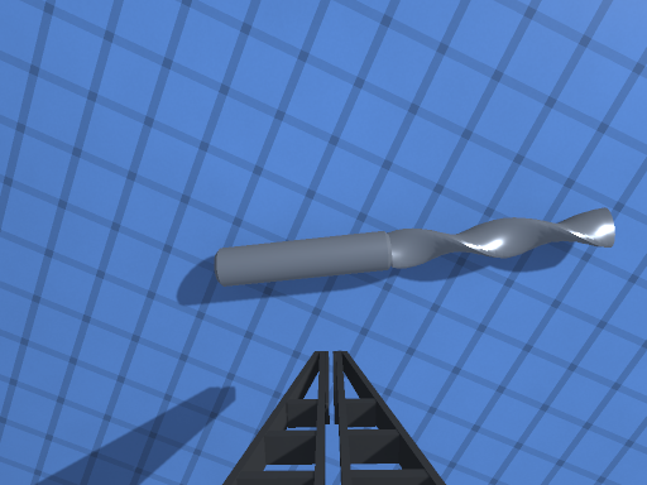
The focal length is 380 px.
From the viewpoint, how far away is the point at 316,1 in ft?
0.36

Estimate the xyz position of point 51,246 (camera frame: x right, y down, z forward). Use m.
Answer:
(-0.093, 0.002, 0.130)

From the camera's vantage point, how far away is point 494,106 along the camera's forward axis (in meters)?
0.12

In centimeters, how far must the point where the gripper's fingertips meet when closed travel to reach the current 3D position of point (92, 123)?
10.3

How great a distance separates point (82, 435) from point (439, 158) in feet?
0.55

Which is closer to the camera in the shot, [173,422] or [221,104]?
[221,104]

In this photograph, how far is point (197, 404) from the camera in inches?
5.65

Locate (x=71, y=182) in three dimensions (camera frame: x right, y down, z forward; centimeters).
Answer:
(-8.2, -2.0, 12.4)

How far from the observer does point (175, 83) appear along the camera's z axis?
0.12 metres

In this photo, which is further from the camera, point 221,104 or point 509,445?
point 509,445

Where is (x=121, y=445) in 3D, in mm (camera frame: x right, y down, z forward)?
(-79, 79, 149)

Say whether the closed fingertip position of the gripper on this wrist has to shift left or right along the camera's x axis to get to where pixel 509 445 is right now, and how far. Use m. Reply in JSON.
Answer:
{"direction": "right", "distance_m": 0.069}

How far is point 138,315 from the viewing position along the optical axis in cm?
13.5

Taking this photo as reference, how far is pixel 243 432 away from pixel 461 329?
9.1cm

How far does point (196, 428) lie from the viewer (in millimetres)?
146

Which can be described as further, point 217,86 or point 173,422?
point 173,422

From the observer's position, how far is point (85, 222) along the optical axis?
127mm

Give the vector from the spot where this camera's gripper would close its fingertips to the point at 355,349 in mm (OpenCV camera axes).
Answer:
(9, 5, 29)

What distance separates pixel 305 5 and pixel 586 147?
96 millimetres

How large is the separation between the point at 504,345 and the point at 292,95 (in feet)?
0.36

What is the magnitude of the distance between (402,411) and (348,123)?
0.345ft

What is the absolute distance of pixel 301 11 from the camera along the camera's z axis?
11.1 centimetres

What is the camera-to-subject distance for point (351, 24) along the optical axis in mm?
111

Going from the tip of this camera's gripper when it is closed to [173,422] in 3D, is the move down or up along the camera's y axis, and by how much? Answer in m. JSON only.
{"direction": "down", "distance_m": 0.036}

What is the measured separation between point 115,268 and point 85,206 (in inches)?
0.89
